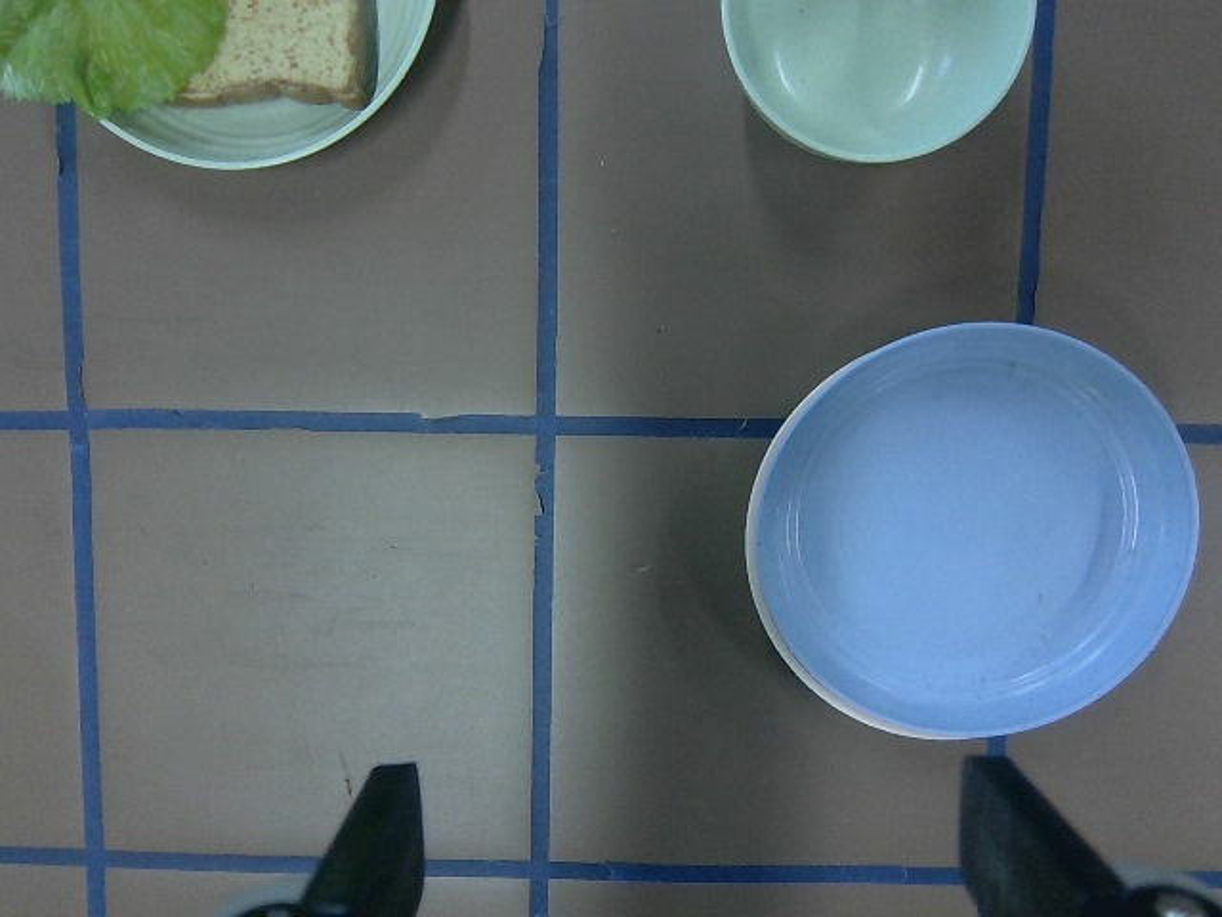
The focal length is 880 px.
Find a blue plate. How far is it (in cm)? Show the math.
Location: (974, 520)
Endpoints: (972, 325), (972, 736)
Size in the image = 736 - 325 = 411 px
Actual size: about 20.3 cm
Depth = focal length * actual size / size in the image = 880 * 20.3 / 411 = 43.5 cm
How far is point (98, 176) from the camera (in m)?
0.442
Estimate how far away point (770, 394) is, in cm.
45.1
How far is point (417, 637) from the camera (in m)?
0.463
